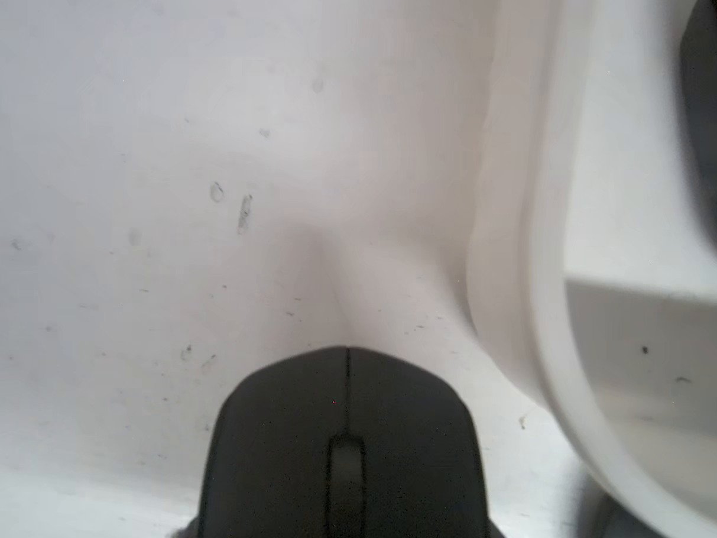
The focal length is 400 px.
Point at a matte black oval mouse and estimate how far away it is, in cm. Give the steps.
Pixel: (344, 454)
Edge pixels: (200, 509), (486, 509)
Span in the image = 486 − 200 = 286 px
Actual span ≈ 5.4 cm
Distance = focal length × actual span / span in the image = 400 × 5.4 / 286 = 7.6 cm
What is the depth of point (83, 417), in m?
0.126
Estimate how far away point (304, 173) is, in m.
0.126
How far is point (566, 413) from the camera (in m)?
0.063
